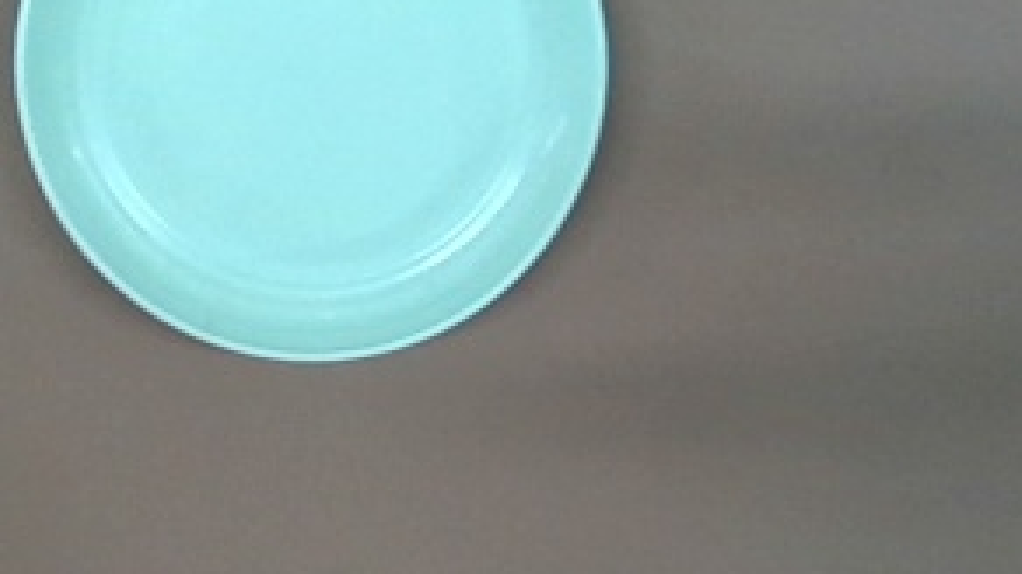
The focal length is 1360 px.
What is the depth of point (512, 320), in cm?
51.0
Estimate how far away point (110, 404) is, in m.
0.522
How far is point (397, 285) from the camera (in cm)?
49.5
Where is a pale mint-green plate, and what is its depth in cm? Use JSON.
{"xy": [316, 33], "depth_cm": 47.1}
